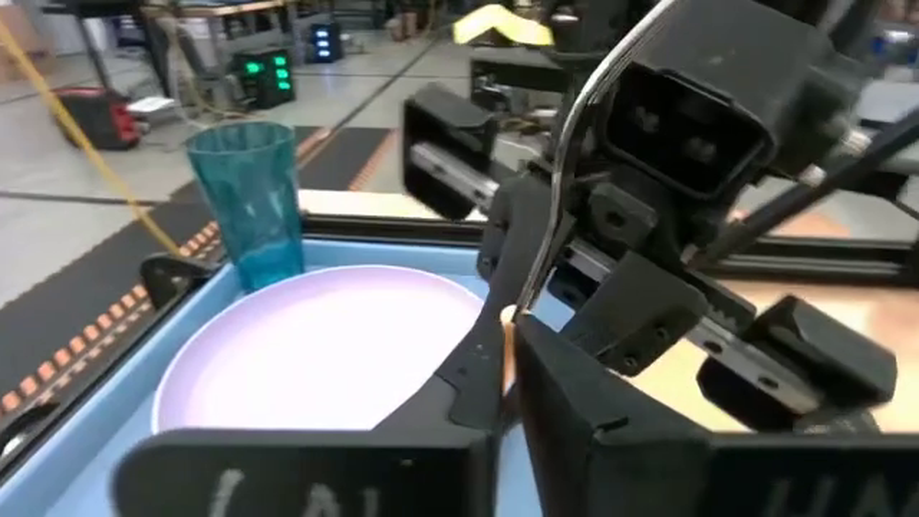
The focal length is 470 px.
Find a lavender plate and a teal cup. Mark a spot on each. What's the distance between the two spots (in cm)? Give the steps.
Lavender plate: at (330, 345), depth ≈ 39.4 cm
Teal cup: at (259, 201), depth ≈ 39.9 cm
Gap across the image ≈ 13.8 cm
Depth gap = 39.9 − 39.4 = 0.5 cm
Straight-line distance = √(gap across the image² + depth gap²) = √(13.8² + 0.5²) = 13.8 cm
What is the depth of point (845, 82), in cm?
11.8
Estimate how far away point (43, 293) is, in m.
1.858
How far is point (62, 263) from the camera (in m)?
2.041
